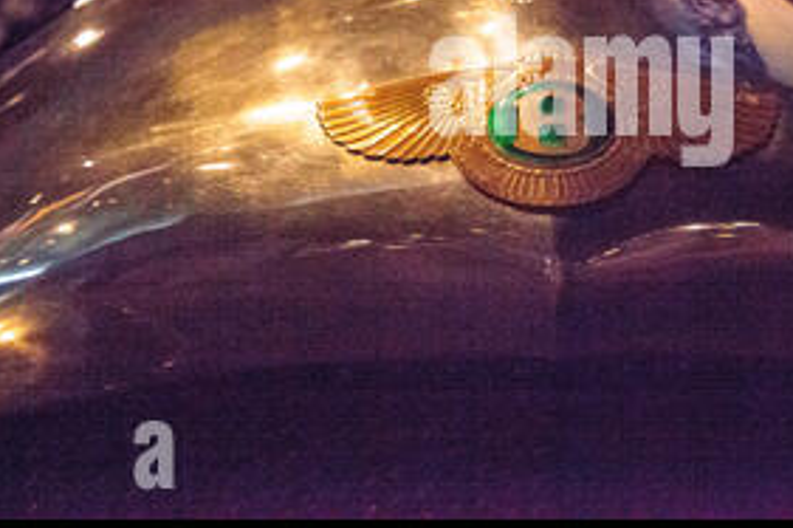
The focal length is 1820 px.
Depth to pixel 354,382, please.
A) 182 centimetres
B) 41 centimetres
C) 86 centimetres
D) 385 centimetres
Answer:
B
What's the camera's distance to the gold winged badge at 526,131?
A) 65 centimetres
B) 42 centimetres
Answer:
B
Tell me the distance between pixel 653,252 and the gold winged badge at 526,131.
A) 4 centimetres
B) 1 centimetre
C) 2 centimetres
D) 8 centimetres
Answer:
A
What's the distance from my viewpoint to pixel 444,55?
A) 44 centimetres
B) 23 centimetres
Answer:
A
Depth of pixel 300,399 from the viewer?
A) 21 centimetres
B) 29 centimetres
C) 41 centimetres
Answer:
C
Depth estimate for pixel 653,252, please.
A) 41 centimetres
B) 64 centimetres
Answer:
A
